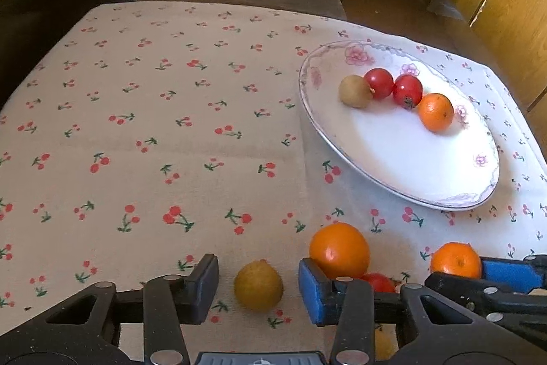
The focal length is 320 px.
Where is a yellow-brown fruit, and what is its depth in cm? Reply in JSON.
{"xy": [257, 286], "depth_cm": 15.4}
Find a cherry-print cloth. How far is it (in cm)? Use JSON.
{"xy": [135, 142], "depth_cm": 20.7}
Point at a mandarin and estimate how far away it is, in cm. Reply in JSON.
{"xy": [435, 112], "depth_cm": 23.6}
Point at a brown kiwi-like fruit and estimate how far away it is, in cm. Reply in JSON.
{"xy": [354, 91], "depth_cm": 23.9}
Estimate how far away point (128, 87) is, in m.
0.236
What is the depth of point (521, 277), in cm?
12.9
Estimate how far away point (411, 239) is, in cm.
20.2
